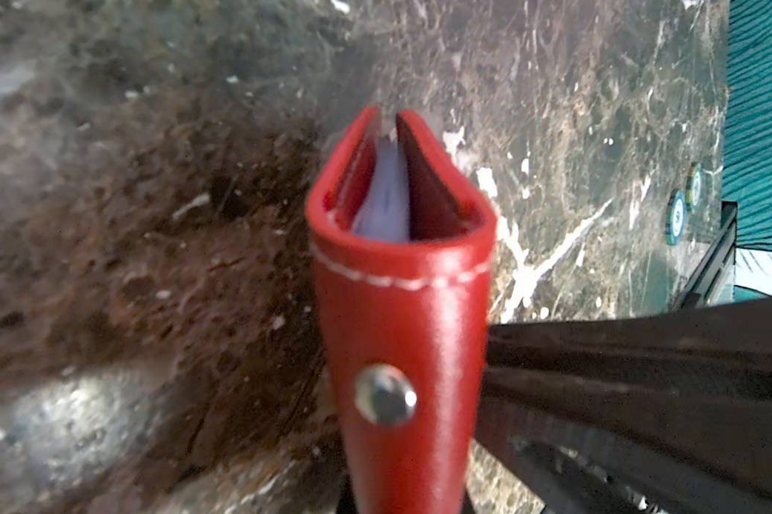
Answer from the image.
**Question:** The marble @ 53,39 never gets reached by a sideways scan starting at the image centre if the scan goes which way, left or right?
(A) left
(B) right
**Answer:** B

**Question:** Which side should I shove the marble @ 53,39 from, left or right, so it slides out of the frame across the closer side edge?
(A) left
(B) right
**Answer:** B

